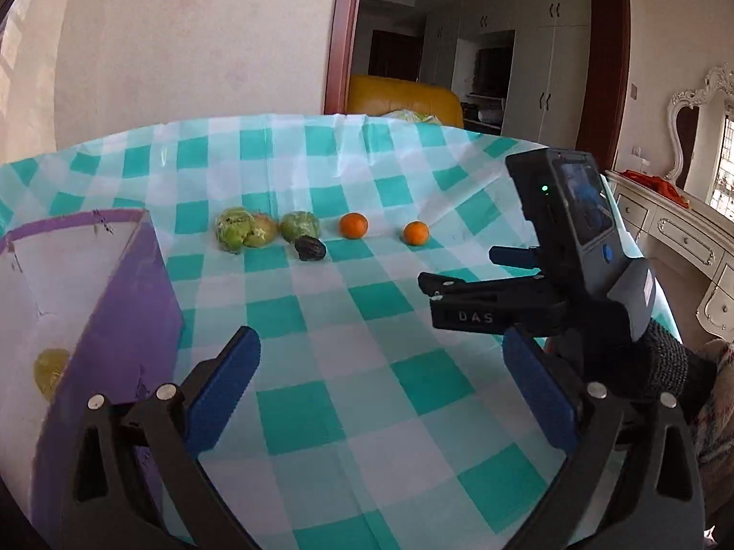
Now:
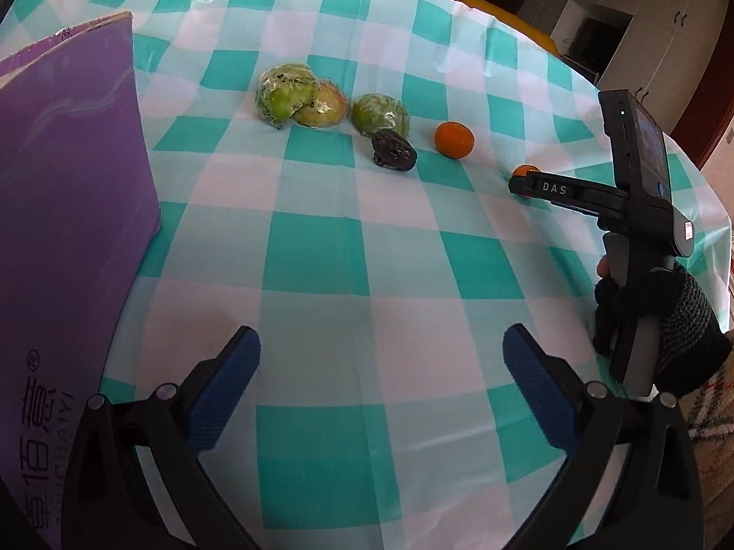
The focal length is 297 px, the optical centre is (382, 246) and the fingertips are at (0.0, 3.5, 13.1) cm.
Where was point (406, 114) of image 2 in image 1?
[315, 220]
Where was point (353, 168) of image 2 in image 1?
[287, 267]
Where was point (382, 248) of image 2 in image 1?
[312, 306]
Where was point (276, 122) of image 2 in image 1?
[233, 250]
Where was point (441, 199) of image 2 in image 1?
[349, 269]
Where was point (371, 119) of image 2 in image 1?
[292, 231]
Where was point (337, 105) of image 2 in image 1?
[269, 228]
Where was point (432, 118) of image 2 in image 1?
[335, 215]
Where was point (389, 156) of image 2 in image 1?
[309, 254]
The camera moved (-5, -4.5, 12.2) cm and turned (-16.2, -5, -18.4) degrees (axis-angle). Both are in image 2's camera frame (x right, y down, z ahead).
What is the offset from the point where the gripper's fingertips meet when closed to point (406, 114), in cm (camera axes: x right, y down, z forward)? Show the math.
Same point in image 1: (315, 220)
Lens distortion: too large to triangulate
Depth by eye ≈ 27.2 cm
Right of the camera ≈ 2.3 cm
Down from the camera ≈ -13.0 cm
Offset = (right, down, depth) − fingertips = (2.3, -13.0, 27.2) − (0.0, 3.5, 13.1) = (2.3, -16.5, 14.1) cm
Between the fingers? no
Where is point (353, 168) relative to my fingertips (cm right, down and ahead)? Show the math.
Same point in image 1: (287, 267)
Lens distortion: too large to triangulate
Depth by eye ≈ 22.9 cm
Right of the camera ≈ -2.3 cm
Down from the camera ≈ -6.2 cm
Offset = (right, down, depth) − fingertips = (-2.3, -6.2, 22.9) − (0.0, 3.5, 13.1) = (-2.3, -9.7, 9.8) cm
Between the fingers? no
